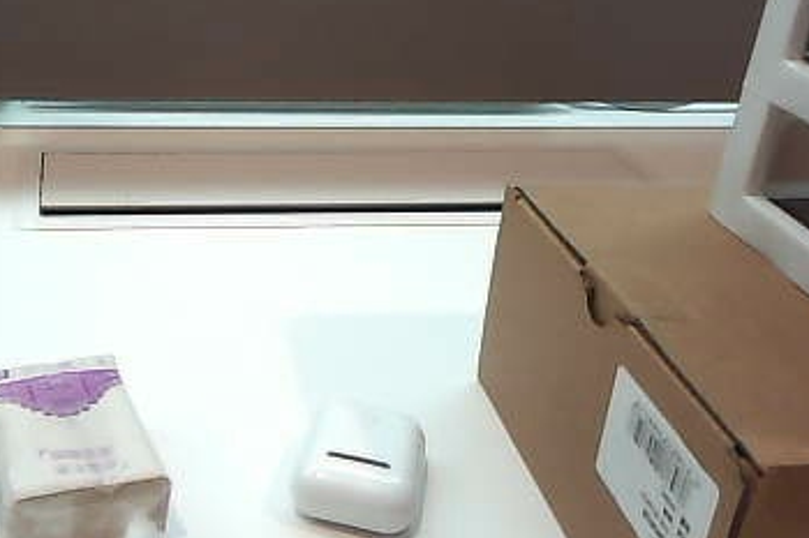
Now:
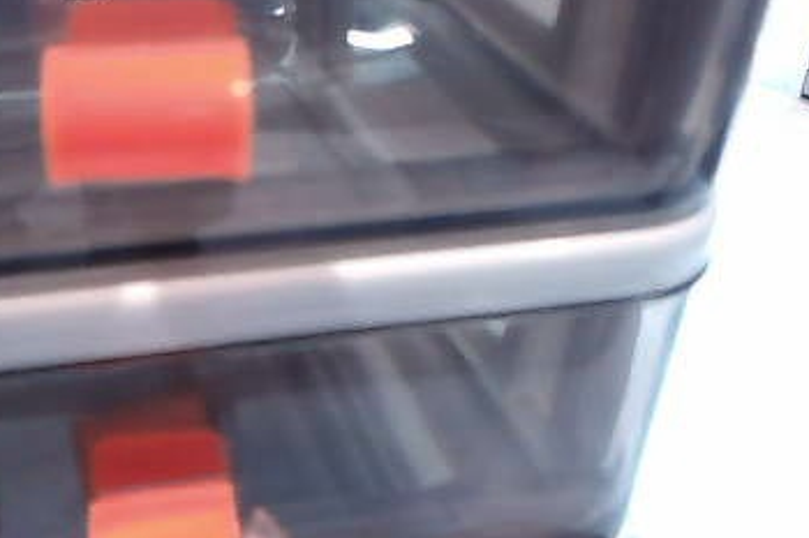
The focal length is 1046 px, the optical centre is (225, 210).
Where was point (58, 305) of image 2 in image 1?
out of view
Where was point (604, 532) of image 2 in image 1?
out of view
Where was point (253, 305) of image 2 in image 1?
out of view
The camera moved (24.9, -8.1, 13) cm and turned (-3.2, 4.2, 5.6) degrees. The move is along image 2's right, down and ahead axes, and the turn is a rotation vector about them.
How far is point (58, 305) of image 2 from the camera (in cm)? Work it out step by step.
Same point in image 1: out of view, so can't triangulate
Depth by eye ≈ 10.5 cm
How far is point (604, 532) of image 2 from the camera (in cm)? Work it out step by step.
Same point in image 1: out of view, so can't triangulate
Depth by eye ≈ 13.9 cm
